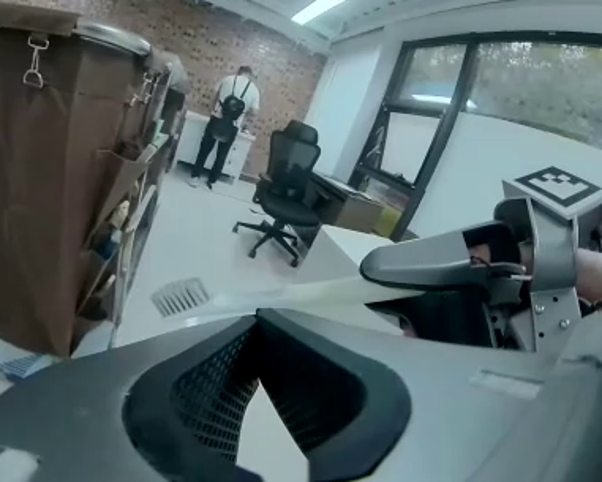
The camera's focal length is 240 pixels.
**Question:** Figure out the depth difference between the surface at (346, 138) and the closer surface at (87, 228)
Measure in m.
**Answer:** 2.43 m

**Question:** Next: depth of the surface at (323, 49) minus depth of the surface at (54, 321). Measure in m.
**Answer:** 2.68 m

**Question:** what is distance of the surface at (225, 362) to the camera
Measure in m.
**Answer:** 0.08 m

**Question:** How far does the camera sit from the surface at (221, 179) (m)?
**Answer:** 3.17 m

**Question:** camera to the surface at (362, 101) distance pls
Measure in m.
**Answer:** 2.53 m

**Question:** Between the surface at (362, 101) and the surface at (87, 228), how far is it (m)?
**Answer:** 2.97 m

